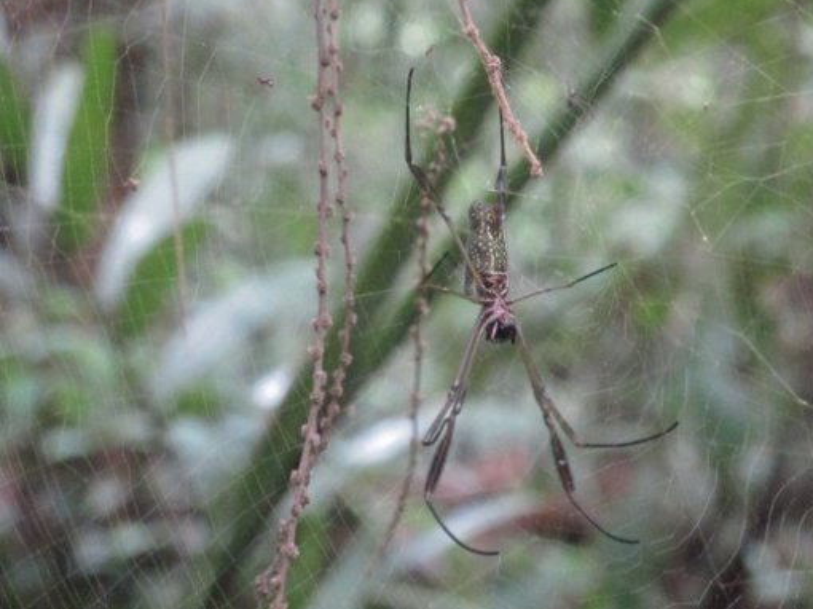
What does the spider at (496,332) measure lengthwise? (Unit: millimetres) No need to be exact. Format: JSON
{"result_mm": 131}
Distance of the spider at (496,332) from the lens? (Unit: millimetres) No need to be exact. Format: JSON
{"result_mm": 466}
